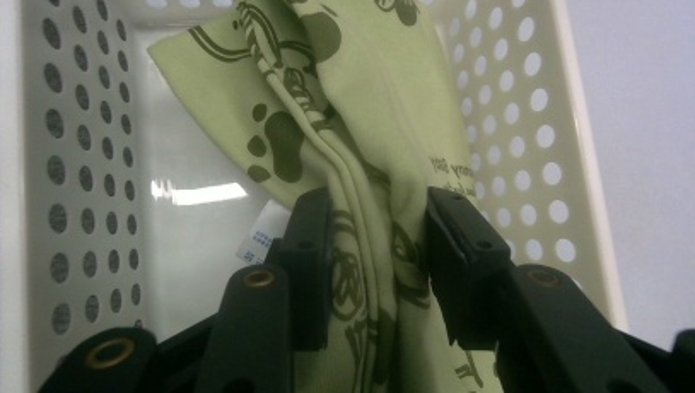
**Question:** Please identify which of the white perforated basket at [528, 120] and the green cloth at [357, 103] is nearest the camera.
**Answer:** the green cloth

**Question:** Please identify which of the surface at [608, 99] and the surface at [400, 334] is nearest the camera.
**Answer:** the surface at [400, 334]

**Question:** Please identify which of the surface at [509, 359] and the surface at [87, 315] is nearest the camera.
**Answer:** the surface at [509, 359]

**Question:** Please identify which of the surface at [28, 293] and the surface at [641, 58] is nearest the camera.
**Answer:** the surface at [28, 293]

**Question:** Say the depth of the surface at [685, 110].
**Answer:** about 23.2 centimeters

